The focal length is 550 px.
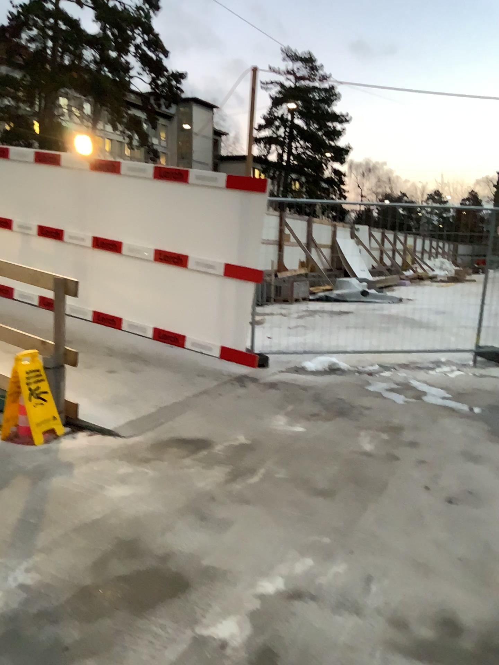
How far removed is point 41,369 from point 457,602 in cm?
332

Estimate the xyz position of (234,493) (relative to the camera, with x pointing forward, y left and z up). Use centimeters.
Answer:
(325, 9, -99)

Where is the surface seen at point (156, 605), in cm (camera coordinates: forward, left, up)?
(223, 37, -113)

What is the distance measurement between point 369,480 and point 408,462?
478mm

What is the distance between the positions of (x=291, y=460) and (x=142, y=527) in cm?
130

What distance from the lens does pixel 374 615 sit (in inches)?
88.5

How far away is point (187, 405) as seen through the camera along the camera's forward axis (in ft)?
15.9

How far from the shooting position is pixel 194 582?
7.84ft

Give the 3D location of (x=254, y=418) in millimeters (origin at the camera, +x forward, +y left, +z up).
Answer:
(4656, -53, -785)

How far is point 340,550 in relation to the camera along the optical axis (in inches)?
106

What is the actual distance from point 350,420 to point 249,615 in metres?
2.68

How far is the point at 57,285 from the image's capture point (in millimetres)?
4043

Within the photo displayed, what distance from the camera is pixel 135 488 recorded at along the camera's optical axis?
324cm

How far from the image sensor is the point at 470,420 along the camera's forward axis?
15.9 ft

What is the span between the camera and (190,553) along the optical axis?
261cm

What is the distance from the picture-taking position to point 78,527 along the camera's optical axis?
278 cm

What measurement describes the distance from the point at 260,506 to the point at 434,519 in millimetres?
976

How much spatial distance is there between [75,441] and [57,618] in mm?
1885
